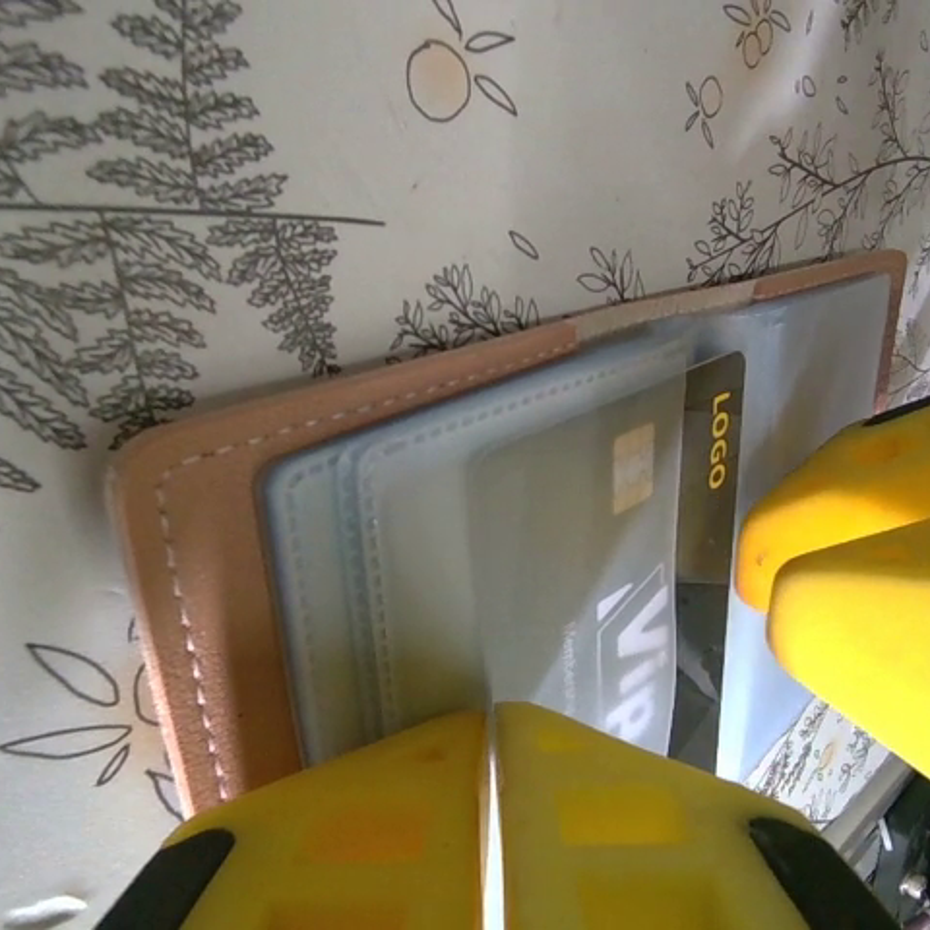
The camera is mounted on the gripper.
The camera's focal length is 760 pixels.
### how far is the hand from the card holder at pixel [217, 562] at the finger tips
43 mm

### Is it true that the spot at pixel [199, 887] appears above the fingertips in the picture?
no

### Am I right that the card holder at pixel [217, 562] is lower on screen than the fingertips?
no

